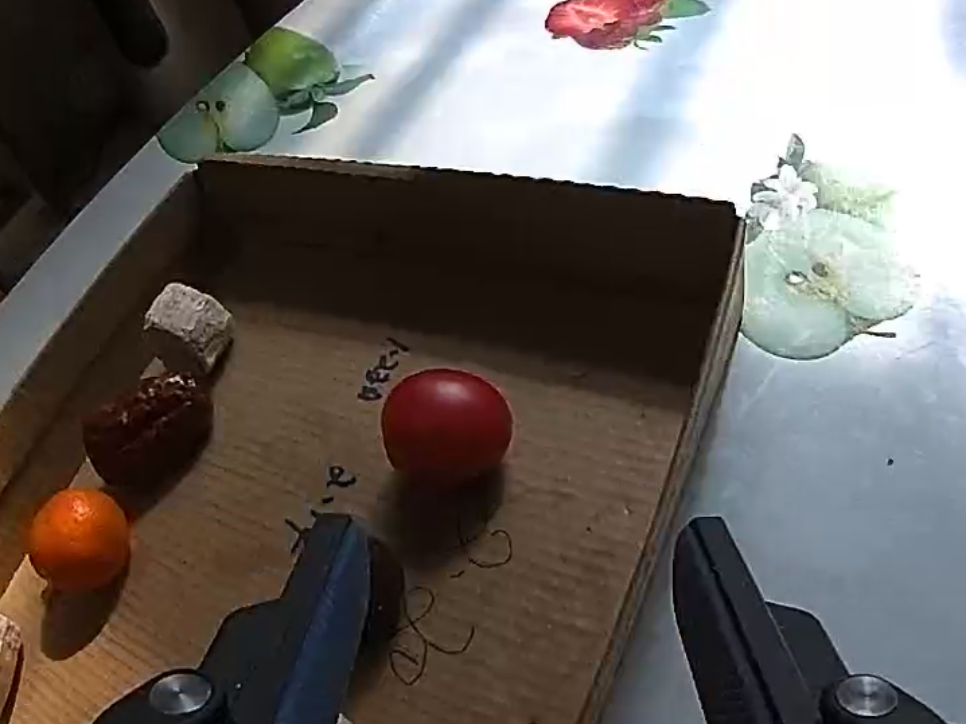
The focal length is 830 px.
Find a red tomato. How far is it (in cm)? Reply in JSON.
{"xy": [448, 425], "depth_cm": 19.1}
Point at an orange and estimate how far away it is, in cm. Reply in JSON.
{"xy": [82, 534], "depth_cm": 20.1}
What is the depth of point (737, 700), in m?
0.082
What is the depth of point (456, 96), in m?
0.331
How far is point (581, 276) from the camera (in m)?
0.234
